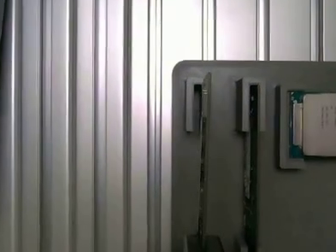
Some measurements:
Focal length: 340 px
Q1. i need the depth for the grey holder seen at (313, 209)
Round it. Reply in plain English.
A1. Roughly 0.24 m.

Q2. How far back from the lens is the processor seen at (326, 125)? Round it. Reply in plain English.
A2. It's about 0.22 m away.

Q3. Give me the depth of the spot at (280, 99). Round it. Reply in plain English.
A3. It's about 0.23 m away.

